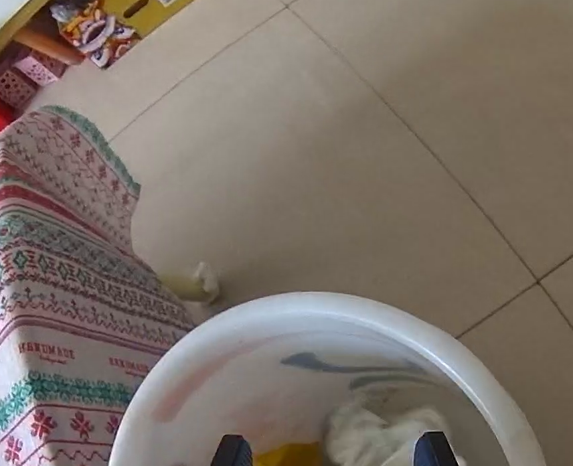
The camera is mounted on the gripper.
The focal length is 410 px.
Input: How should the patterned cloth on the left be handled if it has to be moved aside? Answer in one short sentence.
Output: Lift its edge gently so that nothing resting on it gets pulled off.
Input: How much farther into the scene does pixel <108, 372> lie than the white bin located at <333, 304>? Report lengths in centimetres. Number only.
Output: 10.0
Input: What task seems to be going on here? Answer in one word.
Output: Tidying
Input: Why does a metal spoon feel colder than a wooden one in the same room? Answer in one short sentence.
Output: Metal conducts heat away from your hand faster than wood does.
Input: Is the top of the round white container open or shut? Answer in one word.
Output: Open
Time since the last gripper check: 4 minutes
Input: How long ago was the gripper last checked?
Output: 4 minutes ago
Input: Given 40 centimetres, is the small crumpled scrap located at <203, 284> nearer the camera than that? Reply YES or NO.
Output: NO
